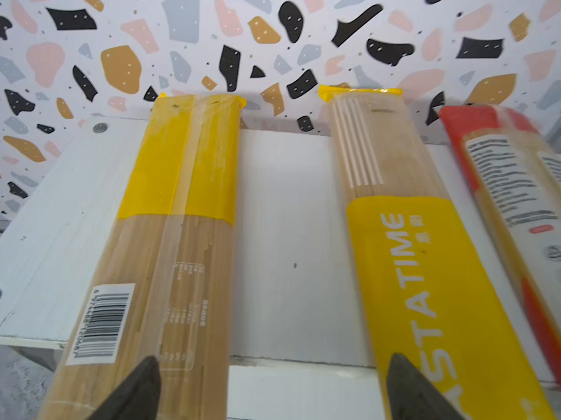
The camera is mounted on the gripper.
the long yellow spaghetti bag located at <433, 310> approach depth from the fingertips - 65 millimeters
lateral correction for the long yellow spaghetti bag located at <433, 310> - right
